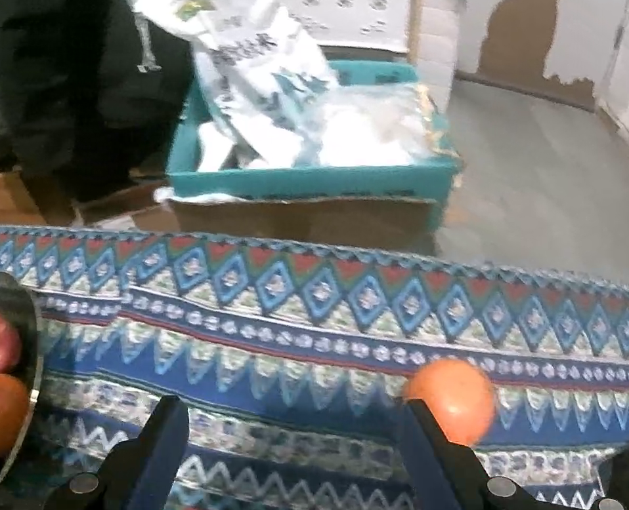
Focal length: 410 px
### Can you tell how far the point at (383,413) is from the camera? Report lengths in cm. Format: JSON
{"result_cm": 27.3}

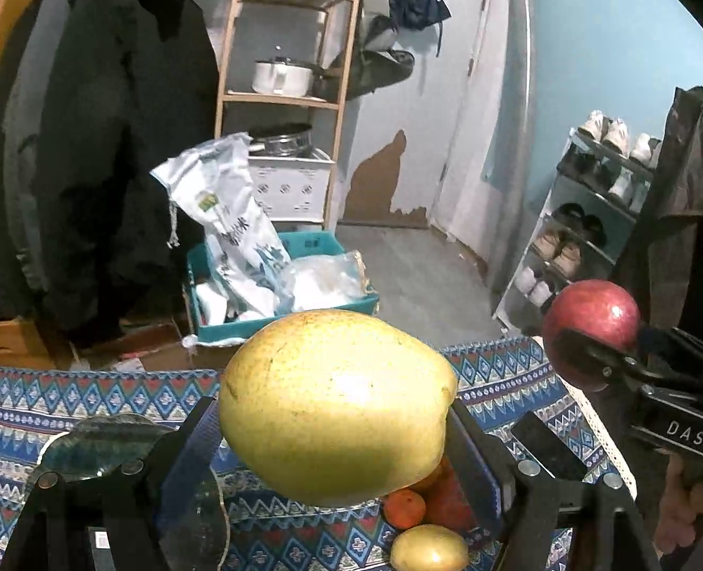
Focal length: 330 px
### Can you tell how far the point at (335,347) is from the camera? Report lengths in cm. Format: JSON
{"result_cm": 9.7}

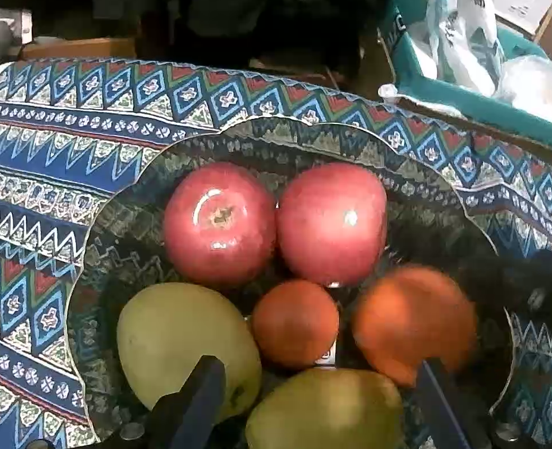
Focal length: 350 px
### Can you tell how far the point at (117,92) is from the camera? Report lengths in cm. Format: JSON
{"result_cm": 28.9}

